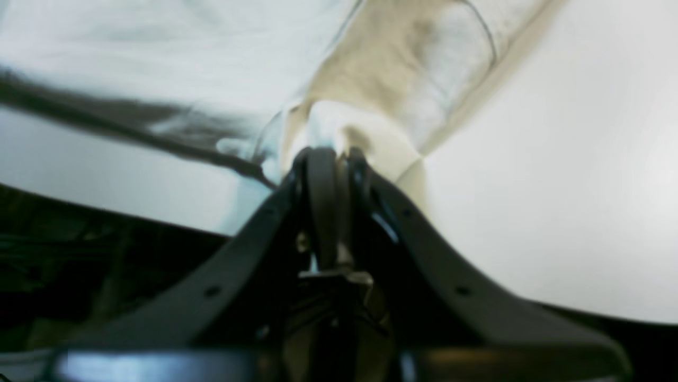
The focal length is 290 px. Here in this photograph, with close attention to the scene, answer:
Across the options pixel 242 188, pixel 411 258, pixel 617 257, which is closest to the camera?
pixel 411 258

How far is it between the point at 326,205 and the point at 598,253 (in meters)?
0.126

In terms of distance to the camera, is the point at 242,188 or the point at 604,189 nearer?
the point at 604,189

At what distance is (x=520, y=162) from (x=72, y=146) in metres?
0.295

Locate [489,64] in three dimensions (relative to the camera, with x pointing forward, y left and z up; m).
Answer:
(0.152, -0.078, 0.066)

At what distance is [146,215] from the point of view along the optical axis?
18.6 centimetres

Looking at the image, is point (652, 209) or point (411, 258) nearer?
point (411, 258)

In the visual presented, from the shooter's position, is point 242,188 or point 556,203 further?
point 242,188

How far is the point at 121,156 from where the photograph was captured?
0.202 meters

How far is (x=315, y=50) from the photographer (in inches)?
7.45

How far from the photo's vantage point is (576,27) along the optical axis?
0.152m

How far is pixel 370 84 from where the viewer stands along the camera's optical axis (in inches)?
6.14

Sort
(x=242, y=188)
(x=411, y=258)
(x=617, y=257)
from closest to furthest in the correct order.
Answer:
(x=411, y=258)
(x=617, y=257)
(x=242, y=188)

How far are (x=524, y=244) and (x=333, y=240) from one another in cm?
9.6

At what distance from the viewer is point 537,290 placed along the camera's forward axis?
130 mm

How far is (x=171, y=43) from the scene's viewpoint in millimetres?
216

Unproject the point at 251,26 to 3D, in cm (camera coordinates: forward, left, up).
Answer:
(20.5, 6.3, 11.7)

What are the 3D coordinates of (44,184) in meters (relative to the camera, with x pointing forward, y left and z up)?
(0.209, 0.216, 0.005)

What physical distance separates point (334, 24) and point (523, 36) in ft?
0.366

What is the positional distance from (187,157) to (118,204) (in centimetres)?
5.8

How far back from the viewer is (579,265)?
0.129 meters

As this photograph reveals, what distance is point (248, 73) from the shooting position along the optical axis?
0.645 feet

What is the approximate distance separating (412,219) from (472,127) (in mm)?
96
